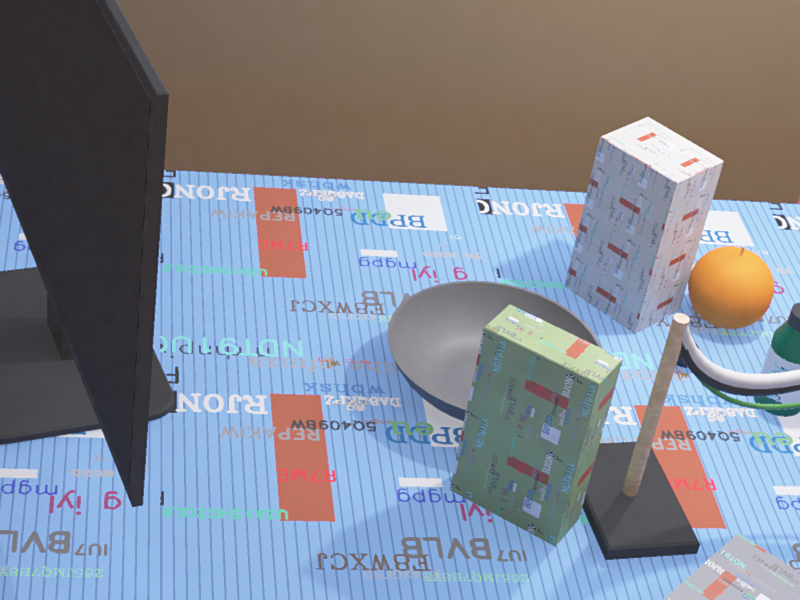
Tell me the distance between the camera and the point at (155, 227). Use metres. 1.03m
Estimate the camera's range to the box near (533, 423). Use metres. 1.26m
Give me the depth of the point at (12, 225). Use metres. 1.55m
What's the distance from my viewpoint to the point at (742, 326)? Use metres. 1.55m
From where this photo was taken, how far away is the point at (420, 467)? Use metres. 1.35m
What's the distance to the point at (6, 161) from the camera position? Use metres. 1.45m
